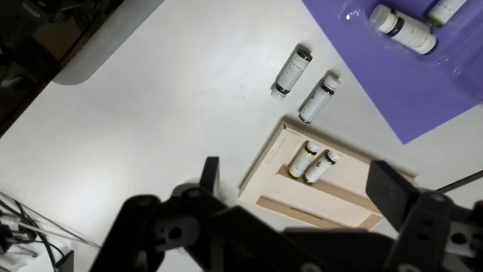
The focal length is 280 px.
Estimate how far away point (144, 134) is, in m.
0.488
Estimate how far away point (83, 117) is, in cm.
47.2
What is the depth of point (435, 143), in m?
0.484
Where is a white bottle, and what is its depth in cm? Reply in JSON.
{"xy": [327, 161], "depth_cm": 48.0}
